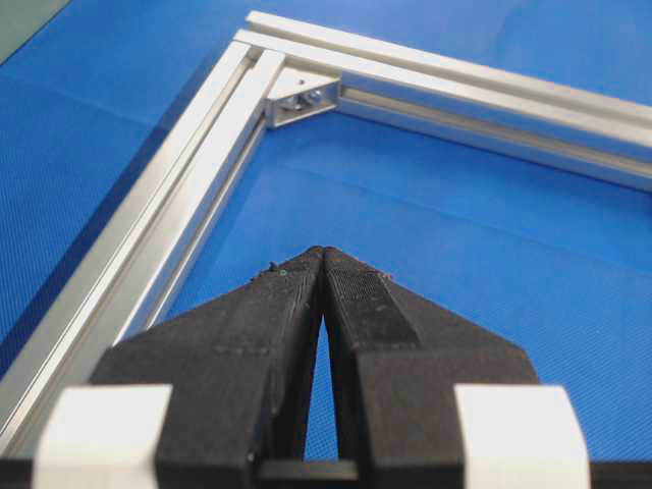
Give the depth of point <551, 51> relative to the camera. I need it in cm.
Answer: 38.8 cm
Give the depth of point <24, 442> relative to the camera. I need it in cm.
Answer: 20.2 cm
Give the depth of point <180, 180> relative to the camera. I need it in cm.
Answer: 27.8 cm
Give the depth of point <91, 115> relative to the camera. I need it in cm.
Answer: 32.6 cm
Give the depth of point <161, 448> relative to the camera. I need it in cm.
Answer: 6.2 cm
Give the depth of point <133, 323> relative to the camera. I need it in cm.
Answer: 23.1 cm
